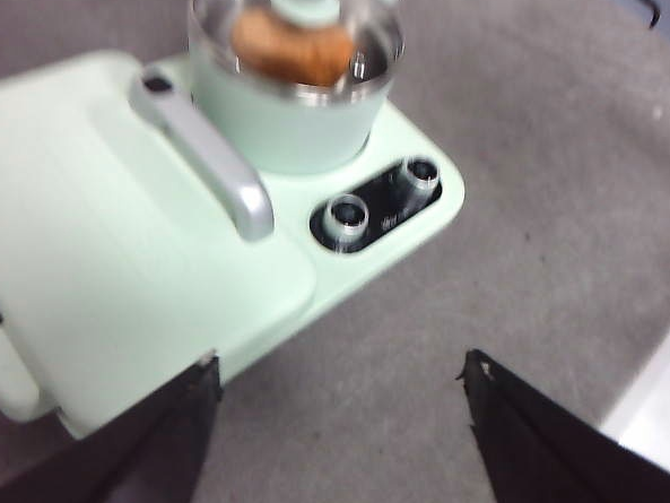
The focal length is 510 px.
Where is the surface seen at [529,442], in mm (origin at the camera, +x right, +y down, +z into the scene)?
(33, 32, 87)

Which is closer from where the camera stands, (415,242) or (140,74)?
(140,74)

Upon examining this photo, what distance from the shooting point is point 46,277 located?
0.981 feet

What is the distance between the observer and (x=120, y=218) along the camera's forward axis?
328 mm

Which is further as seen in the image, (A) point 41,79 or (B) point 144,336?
(A) point 41,79

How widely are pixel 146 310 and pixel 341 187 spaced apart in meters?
0.179

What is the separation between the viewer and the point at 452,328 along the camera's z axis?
44.1 centimetres

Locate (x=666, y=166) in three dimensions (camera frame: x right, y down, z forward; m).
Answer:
(0.401, -0.103, 0.618)

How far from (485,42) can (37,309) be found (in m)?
0.608

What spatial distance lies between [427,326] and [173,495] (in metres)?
0.356

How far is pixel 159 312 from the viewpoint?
0.994ft

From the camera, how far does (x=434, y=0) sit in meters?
0.696

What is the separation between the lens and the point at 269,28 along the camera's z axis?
1.208ft

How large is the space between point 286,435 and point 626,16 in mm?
818

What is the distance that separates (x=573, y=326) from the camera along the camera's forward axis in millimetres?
469

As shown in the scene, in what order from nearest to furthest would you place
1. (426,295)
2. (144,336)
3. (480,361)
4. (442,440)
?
1. (480,361)
2. (144,336)
3. (442,440)
4. (426,295)

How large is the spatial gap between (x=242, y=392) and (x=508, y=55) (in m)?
0.548

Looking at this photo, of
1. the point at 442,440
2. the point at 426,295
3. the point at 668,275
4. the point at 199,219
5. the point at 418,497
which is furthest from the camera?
the point at 668,275

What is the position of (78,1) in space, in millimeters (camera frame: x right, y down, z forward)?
(-267, -260, 538)

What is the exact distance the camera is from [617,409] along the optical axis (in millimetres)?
434

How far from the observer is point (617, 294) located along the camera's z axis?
500mm

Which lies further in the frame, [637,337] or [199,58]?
[637,337]

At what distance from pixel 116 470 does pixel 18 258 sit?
0.271 metres
